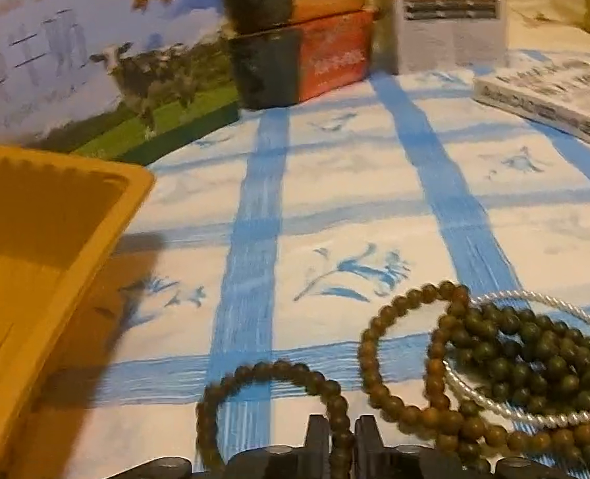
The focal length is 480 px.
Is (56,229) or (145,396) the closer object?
(145,396)

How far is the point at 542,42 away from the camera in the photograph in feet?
2.219

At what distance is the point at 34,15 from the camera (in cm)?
29.5

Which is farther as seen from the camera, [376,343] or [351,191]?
[351,191]

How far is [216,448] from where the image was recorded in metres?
0.164

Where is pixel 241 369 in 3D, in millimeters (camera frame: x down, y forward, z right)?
(52, 195, -22)

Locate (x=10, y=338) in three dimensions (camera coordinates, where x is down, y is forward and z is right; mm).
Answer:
(47, 228, -153)

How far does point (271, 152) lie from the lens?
380mm

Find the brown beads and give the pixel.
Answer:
(336, 419)

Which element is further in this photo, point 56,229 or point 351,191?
point 351,191

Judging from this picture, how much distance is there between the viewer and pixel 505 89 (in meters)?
0.397

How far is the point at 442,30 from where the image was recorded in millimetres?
497

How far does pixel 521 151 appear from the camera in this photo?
1.079 ft

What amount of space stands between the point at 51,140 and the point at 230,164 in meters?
0.141

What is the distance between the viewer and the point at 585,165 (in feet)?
0.988

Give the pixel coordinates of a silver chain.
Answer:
(537,375)

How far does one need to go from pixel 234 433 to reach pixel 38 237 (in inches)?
7.11

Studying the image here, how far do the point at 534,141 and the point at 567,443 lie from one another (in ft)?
0.892

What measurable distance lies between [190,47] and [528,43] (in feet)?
1.776
